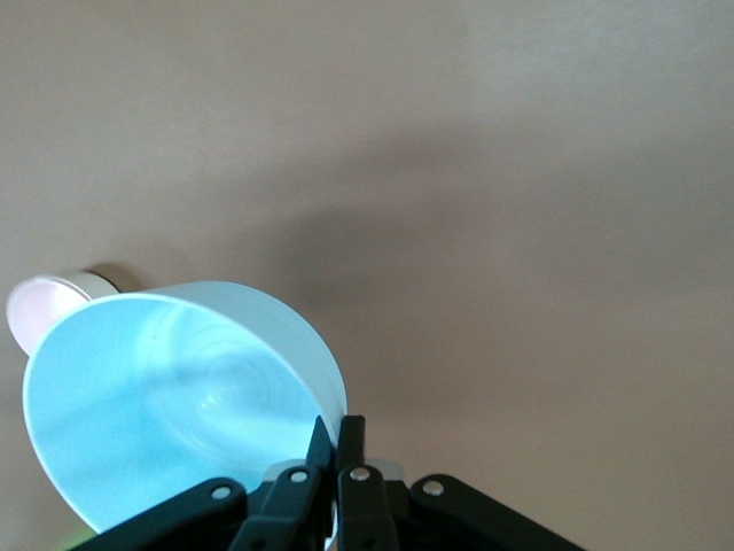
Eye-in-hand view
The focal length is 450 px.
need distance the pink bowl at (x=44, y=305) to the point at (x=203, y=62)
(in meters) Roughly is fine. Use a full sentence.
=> The vector from the pink bowl at (x=44, y=305) to the point at (x=203, y=62) has a length of 0.31 m.
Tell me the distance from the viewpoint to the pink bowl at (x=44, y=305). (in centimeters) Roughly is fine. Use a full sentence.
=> The distance between the lens and the pink bowl at (x=44, y=305) is 47 cm.
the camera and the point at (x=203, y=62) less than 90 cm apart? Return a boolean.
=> true
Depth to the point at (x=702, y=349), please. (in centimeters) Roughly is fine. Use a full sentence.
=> Looking through the camera, the point at (x=702, y=349) is about 37 cm away.
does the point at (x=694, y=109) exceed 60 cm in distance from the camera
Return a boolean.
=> false
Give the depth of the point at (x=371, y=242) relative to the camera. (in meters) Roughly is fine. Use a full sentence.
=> From the viewpoint of this photo, the point at (x=371, y=242) is 0.42 m away.
